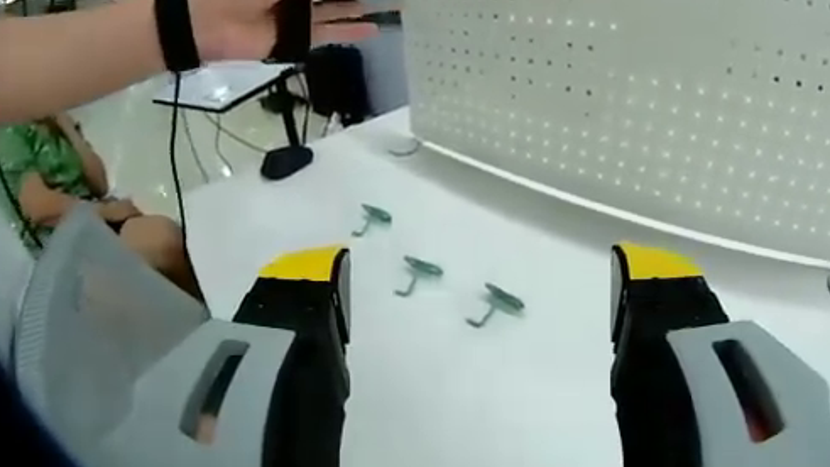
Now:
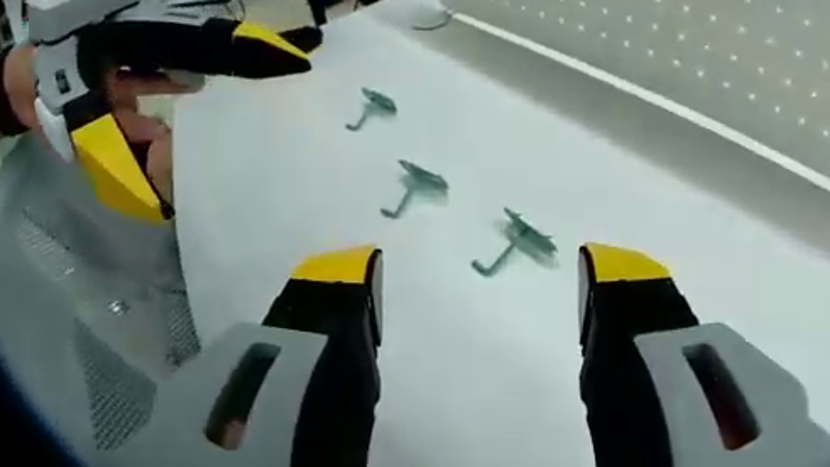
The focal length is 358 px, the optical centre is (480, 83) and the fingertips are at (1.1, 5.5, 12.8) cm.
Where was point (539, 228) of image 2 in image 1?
[510, 293]
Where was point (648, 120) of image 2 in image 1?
[598, 225]
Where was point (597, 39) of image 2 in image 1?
[552, 156]
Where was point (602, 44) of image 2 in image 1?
[557, 160]
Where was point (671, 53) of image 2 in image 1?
[617, 157]
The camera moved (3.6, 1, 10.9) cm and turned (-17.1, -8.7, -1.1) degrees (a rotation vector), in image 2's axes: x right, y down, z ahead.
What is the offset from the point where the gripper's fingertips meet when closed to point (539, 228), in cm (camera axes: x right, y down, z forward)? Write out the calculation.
Match in image 1: (510, 293)
Lens distortion: too large to triangulate
Estimated depth ~ 22.1 cm
Right of the camera ~ 3.9 cm
Down from the camera ~ 9.5 cm
From the fingertips = (right, down, depth) - fingertips = (3.9, 9.5, 22.1) - (1.1, 5.5, 12.8) = (2.8, 4.0, 9.3) cm
If I closed now, would that point be between the fingertips? no
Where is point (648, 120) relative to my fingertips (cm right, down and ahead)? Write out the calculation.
Match in image 1: (598, 225)
Lens distortion: too large to triangulate
Estimated depth ~ 29.4 cm
Right of the camera ~ 15.0 cm
Down from the camera ~ 3.3 cm
From the fingertips = (right, down, depth) - fingertips = (15.0, 3.3, 29.4) - (1.1, 5.5, 12.8) = (13.9, -2.2, 16.6) cm
If I closed now, would that point be between the fingertips? no
